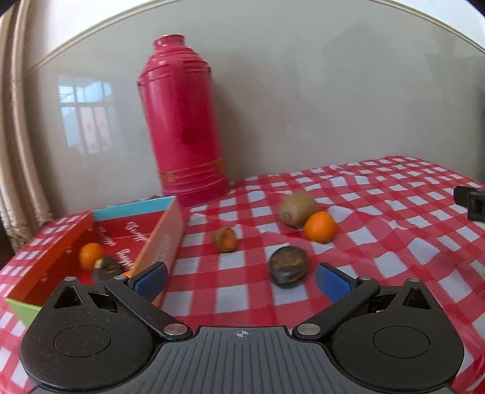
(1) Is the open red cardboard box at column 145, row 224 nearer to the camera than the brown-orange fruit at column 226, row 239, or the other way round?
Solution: The brown-orange fruit.
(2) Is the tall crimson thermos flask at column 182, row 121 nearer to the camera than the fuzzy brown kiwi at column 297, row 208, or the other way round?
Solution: The fuzzy brown kiwi.
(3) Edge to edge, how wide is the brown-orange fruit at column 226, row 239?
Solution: 3.0 centimeters.
